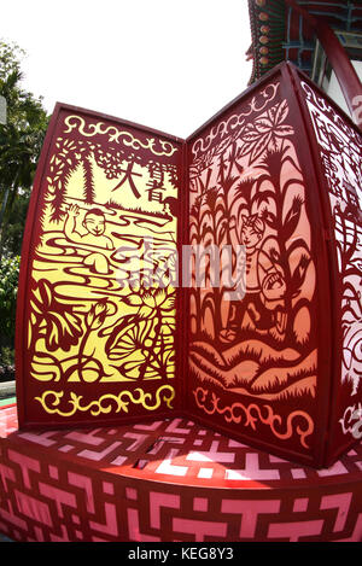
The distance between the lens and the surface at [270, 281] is 2.13 m.
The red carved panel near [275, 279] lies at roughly 2.10 m from the camera.
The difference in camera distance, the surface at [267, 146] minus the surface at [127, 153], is -0.44 m.
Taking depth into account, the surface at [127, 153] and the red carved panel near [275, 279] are 1.51 m apart.
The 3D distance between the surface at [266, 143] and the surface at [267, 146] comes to 0.03 m.
